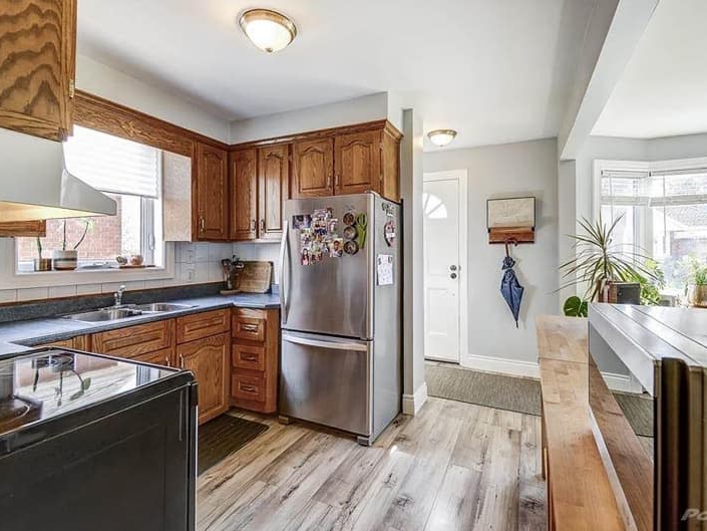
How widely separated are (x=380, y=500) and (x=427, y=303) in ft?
8.73

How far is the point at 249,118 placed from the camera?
330 cm

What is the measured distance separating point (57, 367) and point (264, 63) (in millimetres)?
2025

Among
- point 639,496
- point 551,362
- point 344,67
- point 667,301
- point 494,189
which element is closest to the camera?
point 639,496

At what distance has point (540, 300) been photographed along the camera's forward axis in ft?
12.2

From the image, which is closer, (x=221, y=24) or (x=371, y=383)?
(x=221, y=24)

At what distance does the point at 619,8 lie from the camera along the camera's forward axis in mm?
1277

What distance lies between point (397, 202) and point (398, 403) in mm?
1608

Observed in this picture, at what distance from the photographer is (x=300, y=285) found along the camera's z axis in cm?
267

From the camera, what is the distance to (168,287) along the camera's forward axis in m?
3.05

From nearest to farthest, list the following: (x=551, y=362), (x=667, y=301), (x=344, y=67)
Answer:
(x=667, y=301)
(x=551, y=362)
(x=344, y=67)

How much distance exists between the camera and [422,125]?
3.24 m

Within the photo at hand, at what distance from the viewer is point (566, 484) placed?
894 mm

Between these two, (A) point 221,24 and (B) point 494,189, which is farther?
(B) point 494,189

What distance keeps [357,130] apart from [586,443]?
2.38 metres

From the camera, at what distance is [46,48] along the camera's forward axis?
977 millimetres

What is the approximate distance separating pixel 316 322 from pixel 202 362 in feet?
2.86

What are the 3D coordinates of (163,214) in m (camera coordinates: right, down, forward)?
(-1.51, -0.41, 2.98)

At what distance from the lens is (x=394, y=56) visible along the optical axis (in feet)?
7.32

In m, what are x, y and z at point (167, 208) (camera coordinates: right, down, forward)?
(-1.48, -0.46, 2.98)

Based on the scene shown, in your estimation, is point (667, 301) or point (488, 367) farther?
point (488, 367)

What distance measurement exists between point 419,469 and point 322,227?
1.66 meters

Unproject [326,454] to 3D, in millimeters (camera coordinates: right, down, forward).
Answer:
(-171, 1211, 2352)
